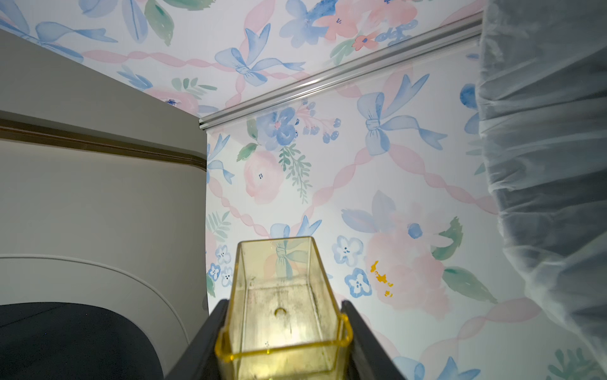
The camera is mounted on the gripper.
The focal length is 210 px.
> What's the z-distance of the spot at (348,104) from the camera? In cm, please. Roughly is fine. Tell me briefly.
In camera coordinates, the spot at (348,104) has a depth of 53 cm.
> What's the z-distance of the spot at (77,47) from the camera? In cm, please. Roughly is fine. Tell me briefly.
In camera coordinates, the spot at (77,47) has a depth of 41 cm.
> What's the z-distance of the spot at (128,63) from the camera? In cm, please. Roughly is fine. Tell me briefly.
In camera coordinates, the spot at (128,63) has a depth of 46 cm.
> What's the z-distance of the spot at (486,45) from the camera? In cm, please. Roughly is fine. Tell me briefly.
In camera coordinates, the spot at (486,45) has a depth of 18 cm.
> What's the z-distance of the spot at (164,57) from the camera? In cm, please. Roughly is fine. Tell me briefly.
In camera coordinates, the spot at (164,57) has a depth of 45 cm.
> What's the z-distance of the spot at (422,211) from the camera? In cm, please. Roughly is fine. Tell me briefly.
In camera coordinates, the spot at (422,211) has a depth of 45 cm.
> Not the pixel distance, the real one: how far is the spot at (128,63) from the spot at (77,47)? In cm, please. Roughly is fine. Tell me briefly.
The spot at (77,47) lies at a distance from the spot at (128,63) of about 8 cm.
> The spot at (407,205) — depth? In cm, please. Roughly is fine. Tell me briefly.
From where the picture was taken, the spot at (407,205) is about 46 cm away.
